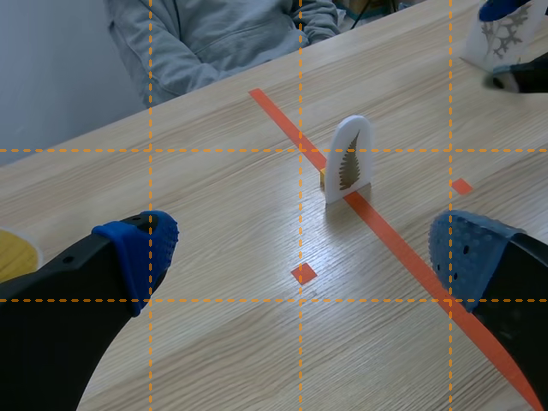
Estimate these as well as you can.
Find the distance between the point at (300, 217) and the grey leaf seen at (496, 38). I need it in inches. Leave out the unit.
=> 16.0
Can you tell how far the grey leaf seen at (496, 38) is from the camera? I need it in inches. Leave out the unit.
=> 19.3
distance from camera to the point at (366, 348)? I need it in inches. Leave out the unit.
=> 11.8
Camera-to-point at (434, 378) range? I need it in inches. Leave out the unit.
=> 11.0
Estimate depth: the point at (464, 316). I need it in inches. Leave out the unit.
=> 12.1
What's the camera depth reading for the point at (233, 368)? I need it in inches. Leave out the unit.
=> 11.9
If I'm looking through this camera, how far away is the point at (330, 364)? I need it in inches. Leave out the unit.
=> 11.6
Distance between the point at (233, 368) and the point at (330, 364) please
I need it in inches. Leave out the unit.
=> 3.4
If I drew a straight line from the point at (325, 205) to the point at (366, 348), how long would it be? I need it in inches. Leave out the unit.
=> 6.5
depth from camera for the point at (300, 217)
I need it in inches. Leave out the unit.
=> 15.4
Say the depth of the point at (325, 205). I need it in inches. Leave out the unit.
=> 15.8
